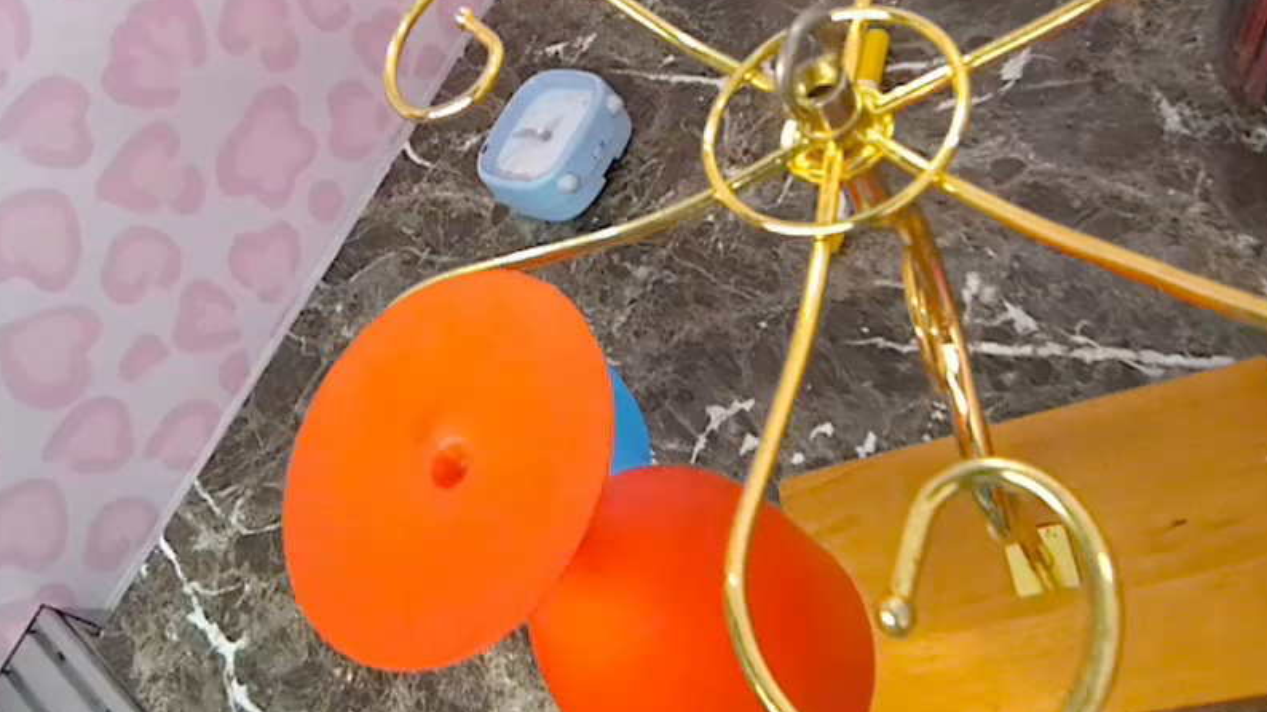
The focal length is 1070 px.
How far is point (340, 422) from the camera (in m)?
0.226
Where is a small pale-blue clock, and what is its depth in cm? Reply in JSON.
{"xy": [556, 142], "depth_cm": 69.2}
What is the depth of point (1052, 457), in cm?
46.5
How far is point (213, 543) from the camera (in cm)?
72.8
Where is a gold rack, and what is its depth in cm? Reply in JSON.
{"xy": [854, 109], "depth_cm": 22.6}
